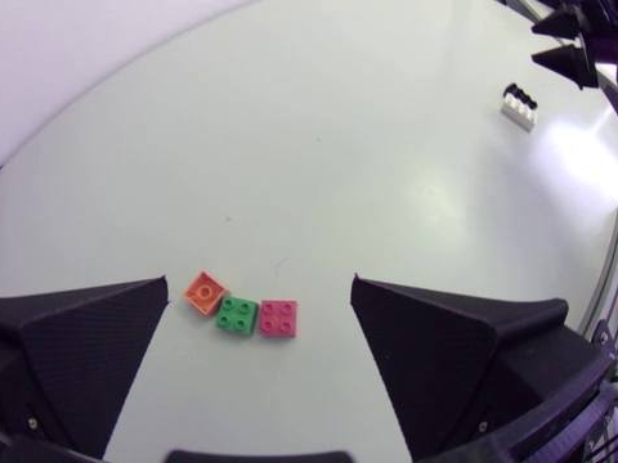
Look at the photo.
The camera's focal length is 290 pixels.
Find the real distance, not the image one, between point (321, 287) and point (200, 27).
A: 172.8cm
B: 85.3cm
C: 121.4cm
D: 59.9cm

D

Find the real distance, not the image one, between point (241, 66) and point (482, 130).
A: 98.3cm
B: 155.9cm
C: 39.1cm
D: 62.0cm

C

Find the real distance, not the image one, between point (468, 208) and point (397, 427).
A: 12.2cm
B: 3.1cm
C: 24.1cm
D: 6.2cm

C

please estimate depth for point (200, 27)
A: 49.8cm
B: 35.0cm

A

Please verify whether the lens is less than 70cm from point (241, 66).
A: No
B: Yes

B

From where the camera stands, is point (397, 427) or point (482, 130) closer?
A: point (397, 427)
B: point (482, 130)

A

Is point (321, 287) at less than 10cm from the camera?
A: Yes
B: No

B

